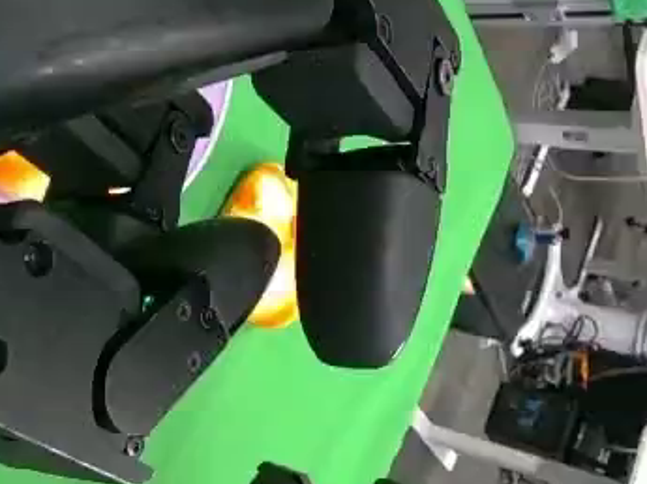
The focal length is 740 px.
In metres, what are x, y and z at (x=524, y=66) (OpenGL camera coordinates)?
(0.693, 0.608, -2.522)

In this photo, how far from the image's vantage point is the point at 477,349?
2544 mm

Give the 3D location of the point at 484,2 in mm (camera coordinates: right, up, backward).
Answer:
(246, 366, -1114)

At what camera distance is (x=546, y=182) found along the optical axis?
2.825 metres

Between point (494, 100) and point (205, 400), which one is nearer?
point (205, 400)

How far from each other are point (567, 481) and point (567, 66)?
1.646 meters

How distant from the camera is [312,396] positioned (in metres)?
0.579

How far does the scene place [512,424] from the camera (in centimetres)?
259.2

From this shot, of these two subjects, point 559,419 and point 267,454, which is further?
point 559,419

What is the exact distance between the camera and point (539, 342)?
9.045 feet

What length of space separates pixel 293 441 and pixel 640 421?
243.1 cm

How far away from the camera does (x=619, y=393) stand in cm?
269.7

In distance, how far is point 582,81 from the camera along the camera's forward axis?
9.629 feet

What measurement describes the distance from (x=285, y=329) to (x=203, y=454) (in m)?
0.107

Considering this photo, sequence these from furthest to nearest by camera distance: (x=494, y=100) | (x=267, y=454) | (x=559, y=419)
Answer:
(x=559, y=419) > (x=494, y=100) > (x=267, y=454)

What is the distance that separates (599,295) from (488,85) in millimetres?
2724

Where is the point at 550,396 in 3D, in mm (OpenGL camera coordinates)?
(802, -549, -2591)

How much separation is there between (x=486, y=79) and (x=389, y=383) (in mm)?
329

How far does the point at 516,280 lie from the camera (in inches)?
58.83

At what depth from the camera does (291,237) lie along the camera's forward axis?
480 mm

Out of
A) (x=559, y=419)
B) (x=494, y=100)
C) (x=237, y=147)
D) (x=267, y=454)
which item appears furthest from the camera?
(x=559, y=419)

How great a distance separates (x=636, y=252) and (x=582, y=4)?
325.8cm

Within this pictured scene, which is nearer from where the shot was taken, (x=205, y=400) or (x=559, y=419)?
(x=205, y=400)
